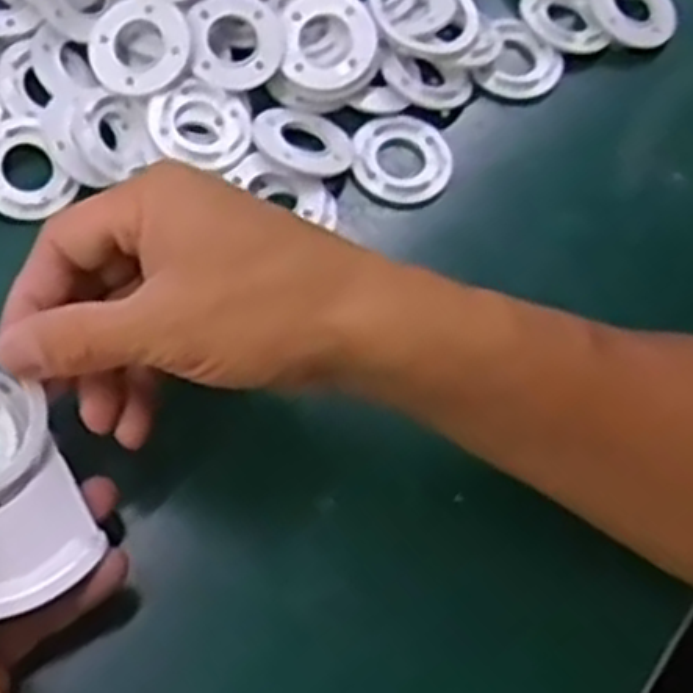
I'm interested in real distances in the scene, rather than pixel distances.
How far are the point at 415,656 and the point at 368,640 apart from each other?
1.7 centimetres

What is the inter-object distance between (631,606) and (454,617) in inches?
2.46

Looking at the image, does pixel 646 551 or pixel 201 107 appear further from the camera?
pixel 201 107

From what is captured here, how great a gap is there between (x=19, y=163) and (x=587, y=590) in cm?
28.2

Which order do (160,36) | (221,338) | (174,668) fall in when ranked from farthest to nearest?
(160,36), (174,668), (221,338)

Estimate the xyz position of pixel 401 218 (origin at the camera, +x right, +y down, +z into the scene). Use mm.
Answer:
(23, -55, 469)

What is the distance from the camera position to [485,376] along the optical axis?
346 mm

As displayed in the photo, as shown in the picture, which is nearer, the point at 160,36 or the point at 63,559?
the point at 63,559

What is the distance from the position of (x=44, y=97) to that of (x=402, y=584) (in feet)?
0.812

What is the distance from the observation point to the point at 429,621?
0.401 m

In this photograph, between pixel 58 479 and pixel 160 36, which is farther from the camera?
pixel 160 36

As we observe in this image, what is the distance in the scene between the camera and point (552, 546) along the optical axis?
407 millimetres

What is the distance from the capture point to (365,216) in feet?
1.534

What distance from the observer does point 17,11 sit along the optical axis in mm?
455

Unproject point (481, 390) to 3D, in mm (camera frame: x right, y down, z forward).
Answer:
(42, 14, 351)

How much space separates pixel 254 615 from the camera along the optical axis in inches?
15.38

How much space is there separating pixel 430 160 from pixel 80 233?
7.26 inches

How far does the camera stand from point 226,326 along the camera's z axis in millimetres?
332

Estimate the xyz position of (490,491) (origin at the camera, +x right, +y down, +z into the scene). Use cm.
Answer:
(5.2, 5.3, 41.2)

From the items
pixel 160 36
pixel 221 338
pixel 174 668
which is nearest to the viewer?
pixel 221 338

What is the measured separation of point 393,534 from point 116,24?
0.791 ft

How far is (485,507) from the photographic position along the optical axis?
41.3cm

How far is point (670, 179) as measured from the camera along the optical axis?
1.624 feet
